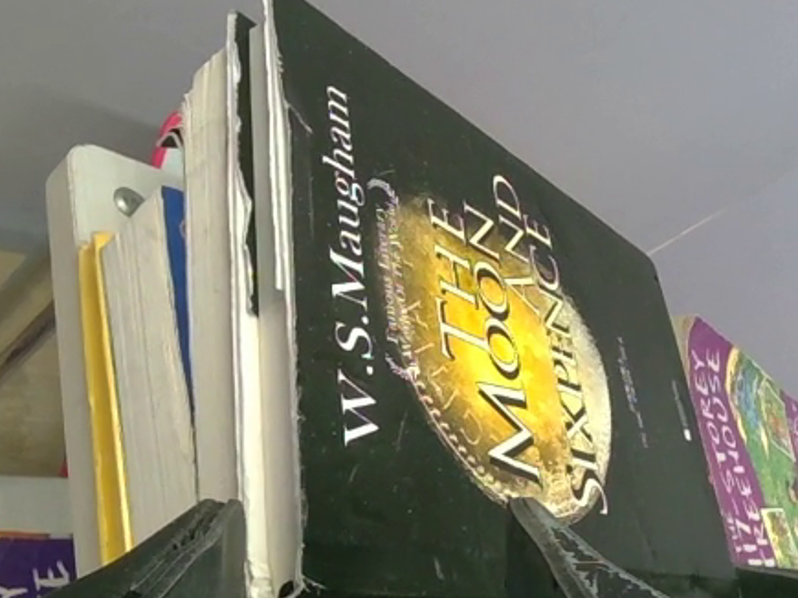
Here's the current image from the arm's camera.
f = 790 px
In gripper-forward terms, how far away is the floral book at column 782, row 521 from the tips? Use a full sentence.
Moving straight along its axis, the tool tip reaches the level of the floral book at column 782, row 521 after 5 in.
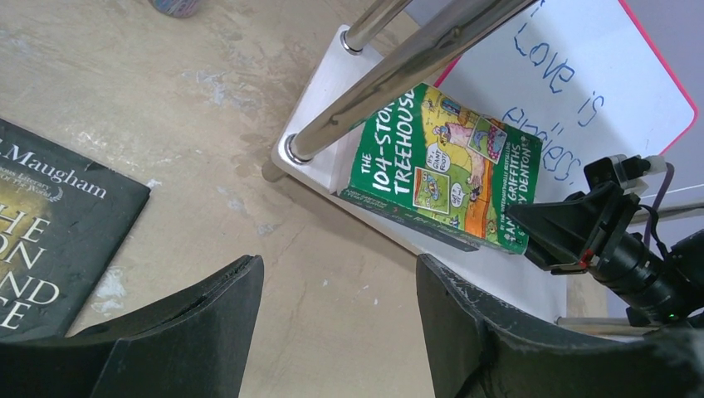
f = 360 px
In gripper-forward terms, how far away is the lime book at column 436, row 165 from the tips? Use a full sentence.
Moving straight along its axis, the tool tip reaches the level of the lime book at column 436, row 165 after 7 in.
